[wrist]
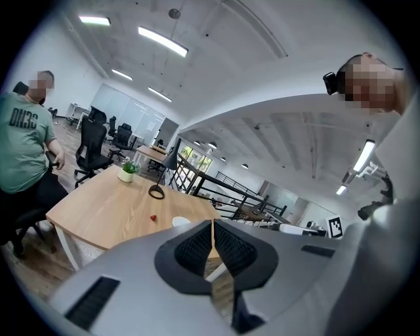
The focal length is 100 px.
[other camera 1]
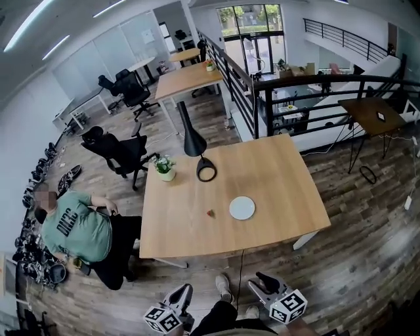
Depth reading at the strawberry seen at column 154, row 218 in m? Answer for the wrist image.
0.49 m or so.
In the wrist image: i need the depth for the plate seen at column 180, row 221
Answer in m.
Looks like 0.62 m.
